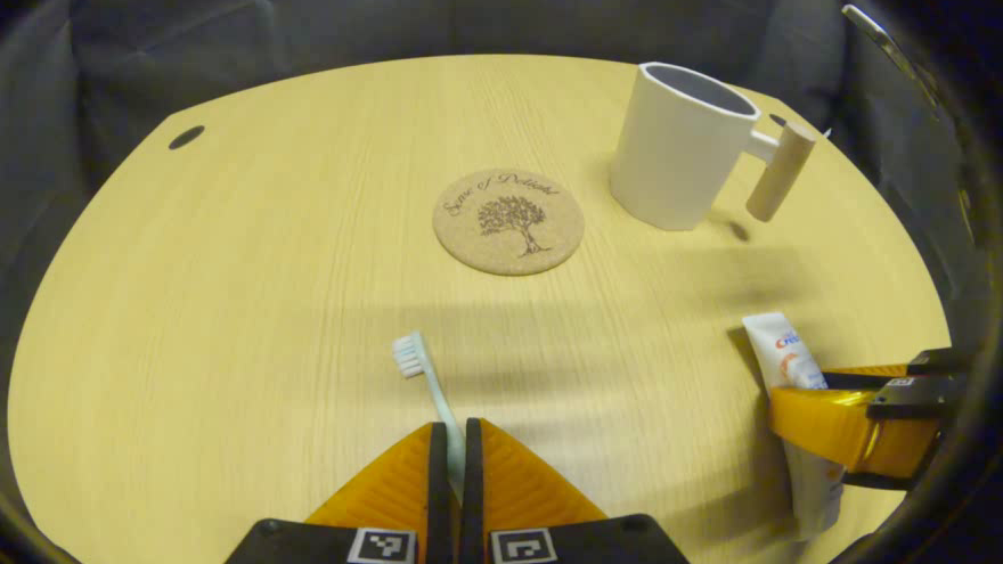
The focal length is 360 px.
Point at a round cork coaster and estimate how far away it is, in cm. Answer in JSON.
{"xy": [508, 217], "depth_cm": 22.8}
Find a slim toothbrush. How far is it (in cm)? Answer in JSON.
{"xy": [413, 359], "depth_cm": 17.6}
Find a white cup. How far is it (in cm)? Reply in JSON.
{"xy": [691, 120], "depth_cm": 15.4}
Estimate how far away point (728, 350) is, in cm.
17.0
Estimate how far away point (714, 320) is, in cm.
18.2
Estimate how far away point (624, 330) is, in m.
0.184
